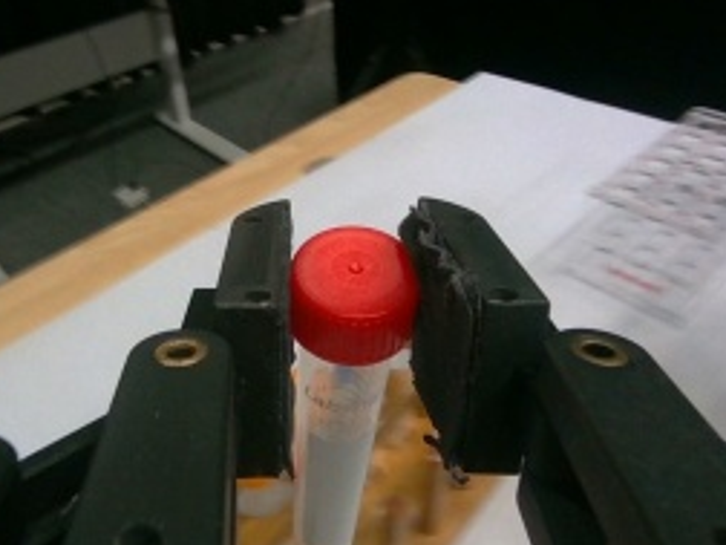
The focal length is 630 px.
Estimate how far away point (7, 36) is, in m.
1.893
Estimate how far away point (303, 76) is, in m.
2.292
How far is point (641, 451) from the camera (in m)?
0.055
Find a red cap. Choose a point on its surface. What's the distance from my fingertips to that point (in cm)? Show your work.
Where the fingertips would meet: at (347, 276), depth ≈ 11.4 cm
Red cap: at (350, 275), depth ≈ 9.3 cm
Ahead = object depth - fingertip depth = 9.3 - 11.4 = -2.1 cm
Right of the fingertips ≈ -0.1 cm
Down from the fingertips ≈ -0.1 cm
Distance = sqrt(ahead^2 + right^2 + down^2) = sqrt((-2.1)^2 + (-0.1)^2 + (-0.1)^2) = 2.1 cm
